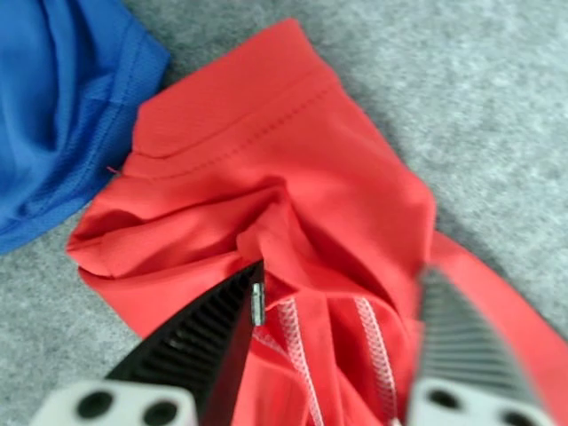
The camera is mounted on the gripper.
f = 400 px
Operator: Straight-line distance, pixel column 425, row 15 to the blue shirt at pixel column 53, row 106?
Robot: 12.0 cm
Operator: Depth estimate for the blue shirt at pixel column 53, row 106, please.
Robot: 12.4 cm
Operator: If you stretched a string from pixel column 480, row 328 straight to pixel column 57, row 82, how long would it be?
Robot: 13.5 cm
